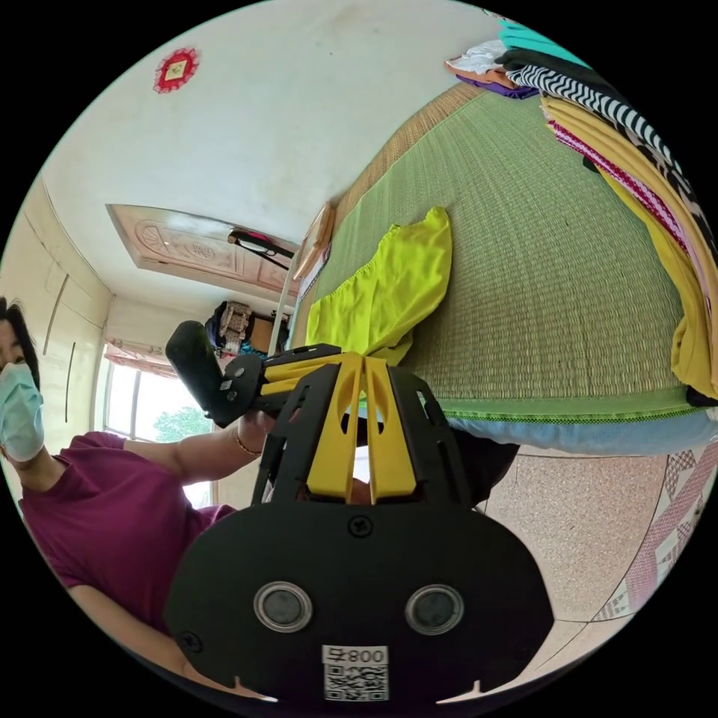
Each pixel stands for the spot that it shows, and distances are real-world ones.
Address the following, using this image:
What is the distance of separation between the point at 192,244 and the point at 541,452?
296.9cm

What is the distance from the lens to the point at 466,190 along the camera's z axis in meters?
0.312

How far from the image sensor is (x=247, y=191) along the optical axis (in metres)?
0.980

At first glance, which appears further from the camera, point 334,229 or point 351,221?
point 334,229

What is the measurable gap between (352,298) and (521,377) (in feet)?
1.758

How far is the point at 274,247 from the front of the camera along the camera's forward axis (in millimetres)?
1501

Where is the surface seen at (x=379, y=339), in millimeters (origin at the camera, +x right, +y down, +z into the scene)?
(32, -53, 416)

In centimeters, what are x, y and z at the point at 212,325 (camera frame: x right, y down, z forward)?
(-203.0, -53.4, 234.8)

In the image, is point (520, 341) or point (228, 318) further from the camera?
point (228, 318)

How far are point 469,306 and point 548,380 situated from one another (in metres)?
0.158

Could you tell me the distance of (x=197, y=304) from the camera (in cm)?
260.3

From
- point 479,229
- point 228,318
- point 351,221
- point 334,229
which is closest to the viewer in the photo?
point 479,229

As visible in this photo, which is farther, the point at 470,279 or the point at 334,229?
the point at 334,229

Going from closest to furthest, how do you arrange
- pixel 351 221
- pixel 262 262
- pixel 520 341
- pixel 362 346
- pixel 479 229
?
pixel 520 341 → pixel 479 229 → pixel 362 346 → pixel 351 221 → pixel 262 262

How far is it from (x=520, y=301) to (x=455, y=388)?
5.75 inches

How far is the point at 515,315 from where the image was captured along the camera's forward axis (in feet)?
0.719

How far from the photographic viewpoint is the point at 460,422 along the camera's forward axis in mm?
259

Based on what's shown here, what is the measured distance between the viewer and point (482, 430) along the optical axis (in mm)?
240

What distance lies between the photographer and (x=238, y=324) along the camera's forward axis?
2.528 m

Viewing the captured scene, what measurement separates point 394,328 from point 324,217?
107.1 cm

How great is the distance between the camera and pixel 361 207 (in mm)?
762

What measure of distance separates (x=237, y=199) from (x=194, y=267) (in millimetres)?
1441

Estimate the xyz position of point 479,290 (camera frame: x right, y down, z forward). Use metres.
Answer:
(0.171, -0.111, 0.270)
